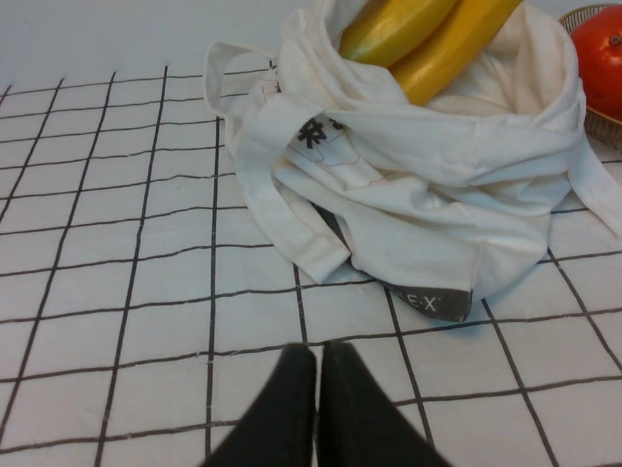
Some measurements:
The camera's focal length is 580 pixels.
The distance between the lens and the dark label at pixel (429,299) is 28.0 cm.
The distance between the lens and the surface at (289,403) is 8.9 cm.
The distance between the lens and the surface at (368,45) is 34.5 cm.
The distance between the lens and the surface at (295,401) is 9.0 cm.
